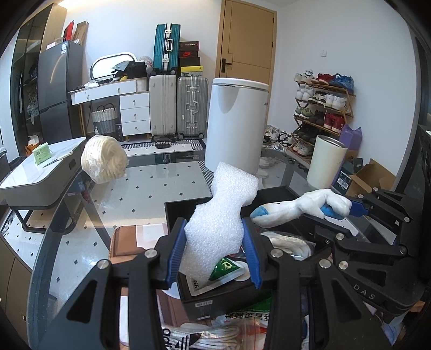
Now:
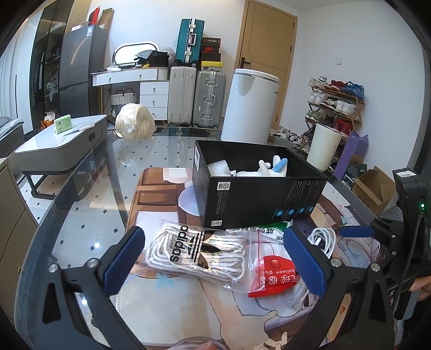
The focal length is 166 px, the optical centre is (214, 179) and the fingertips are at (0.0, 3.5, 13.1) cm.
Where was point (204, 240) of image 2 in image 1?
[191, 344]
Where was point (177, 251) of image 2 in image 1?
out of view
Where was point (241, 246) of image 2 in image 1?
[233, 345]
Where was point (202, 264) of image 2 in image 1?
out of view
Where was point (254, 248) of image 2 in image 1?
[250, 340]
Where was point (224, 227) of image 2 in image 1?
[214, 315]
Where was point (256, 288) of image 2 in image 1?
out of view
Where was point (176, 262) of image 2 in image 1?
out of view
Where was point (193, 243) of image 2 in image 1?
[179, 348]
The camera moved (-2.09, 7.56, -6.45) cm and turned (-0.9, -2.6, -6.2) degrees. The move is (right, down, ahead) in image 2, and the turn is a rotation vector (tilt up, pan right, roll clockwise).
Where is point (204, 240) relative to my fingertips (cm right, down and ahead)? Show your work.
In image 1: (191, 344)
Lens distortion: too large to triangulate
Depth by eye ≈ 15.4 cm
Right of the camera ≈ -1.0 cm
Down from the camera ≈ 6.0 cm
From the fingertips = (right, down, depth) - fingertips = (-1.0, 6.0, 15.4) - (0.0, 3.5, 13.1) = (-1.0, 2.5, 2.3) cm
Would closing now pinch that exact spot? no
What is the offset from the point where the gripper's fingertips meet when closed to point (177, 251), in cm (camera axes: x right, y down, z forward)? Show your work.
In image 1: out of view, so can't triangulate
Depth by eye ≈ 13.9 cm
Right of the camera ≈ -3.4 cm
Down from the camera ≈ 6.7 cm
From the fingertips = (right, down, depth) - fingertips = (-3.4, 6.7, 13.9) - (0.0, 3.5, 13.1) = (-3.4, 3.2, 0.8) cm
Would closing now pinch that exact spot? no
